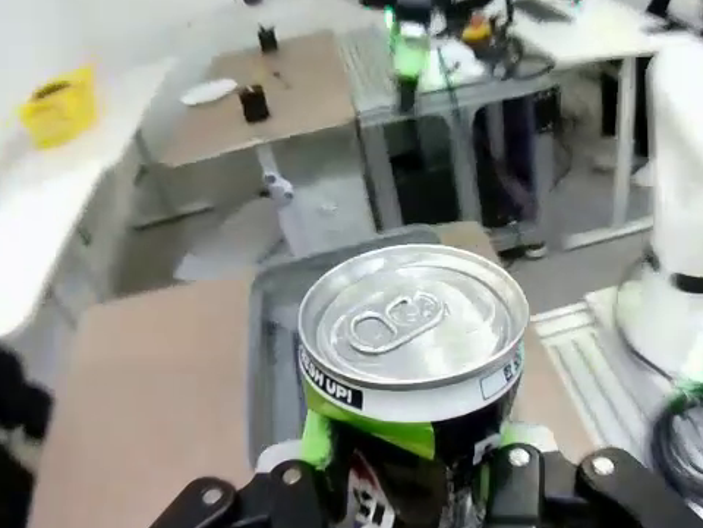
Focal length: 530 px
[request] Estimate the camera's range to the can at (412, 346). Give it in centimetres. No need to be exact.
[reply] 11 cm.
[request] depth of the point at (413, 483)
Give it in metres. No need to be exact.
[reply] 0.11 m.
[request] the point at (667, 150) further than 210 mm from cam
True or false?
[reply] True.
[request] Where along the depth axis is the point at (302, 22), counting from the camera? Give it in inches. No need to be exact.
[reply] 104 in.
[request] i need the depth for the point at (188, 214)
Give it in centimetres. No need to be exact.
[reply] 274 cm.
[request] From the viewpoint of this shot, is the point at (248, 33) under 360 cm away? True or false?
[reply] True.
